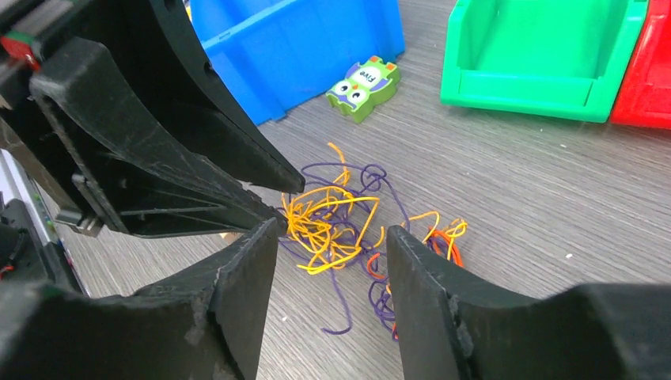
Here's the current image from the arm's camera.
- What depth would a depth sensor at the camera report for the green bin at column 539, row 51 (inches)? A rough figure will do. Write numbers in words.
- Thirteen inches.
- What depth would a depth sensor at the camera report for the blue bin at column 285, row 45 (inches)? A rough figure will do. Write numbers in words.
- Thirteen inches.
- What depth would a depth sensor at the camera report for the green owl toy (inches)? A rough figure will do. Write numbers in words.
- Fourteen inches.
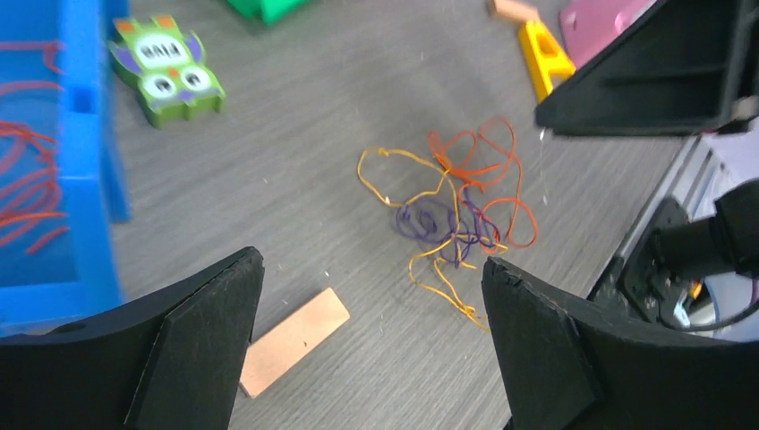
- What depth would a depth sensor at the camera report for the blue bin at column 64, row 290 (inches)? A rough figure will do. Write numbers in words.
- Six inches.
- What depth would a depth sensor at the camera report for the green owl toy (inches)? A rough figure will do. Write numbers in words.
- Ten inches.
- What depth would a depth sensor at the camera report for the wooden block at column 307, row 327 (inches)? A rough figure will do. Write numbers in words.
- Nine inches.
